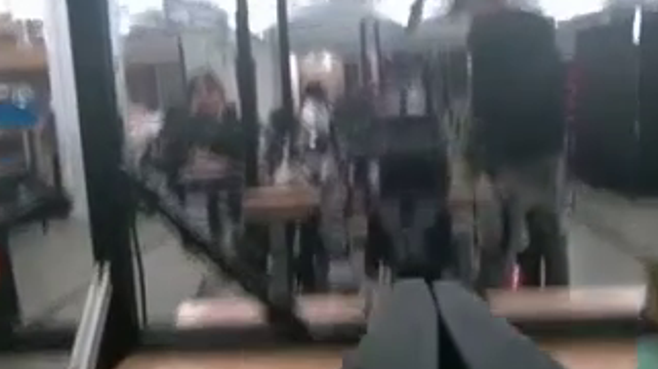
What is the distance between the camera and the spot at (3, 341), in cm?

83.5 cm or so.

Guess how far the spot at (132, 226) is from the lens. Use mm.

791 mm from the camera.

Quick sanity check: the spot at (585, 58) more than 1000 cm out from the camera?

No.

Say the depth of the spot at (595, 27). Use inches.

I'd estimate 177.7 in.

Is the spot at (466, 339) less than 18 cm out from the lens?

Yes.

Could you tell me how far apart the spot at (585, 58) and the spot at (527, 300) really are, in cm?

I get 418.5 cm.

